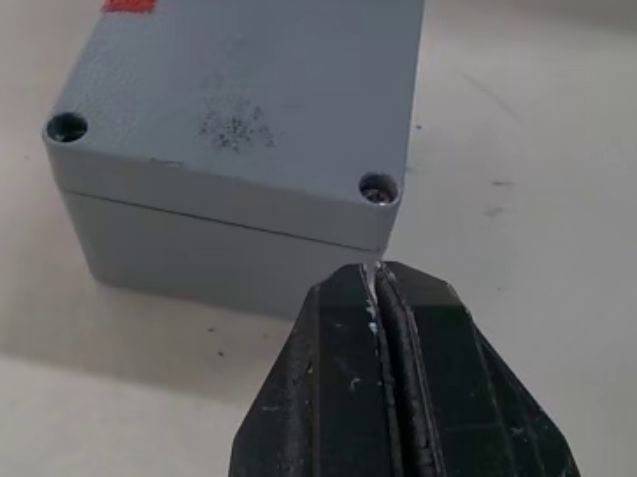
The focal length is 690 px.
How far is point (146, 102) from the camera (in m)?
0.141
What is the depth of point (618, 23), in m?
0.259
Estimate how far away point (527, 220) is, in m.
0.203
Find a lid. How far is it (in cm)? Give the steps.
Position in the image: (244, 74)
Edge pixels: (86, 48), (410, 110)
Size in pixels = sqrt((410 - 86)**2 + (110 - 48)**2) = 330 px
Real size ~ 7.0 cm
Distance = focal length * real size / size in pixels = 690 * 7.0 / 330 = 14.6 cm
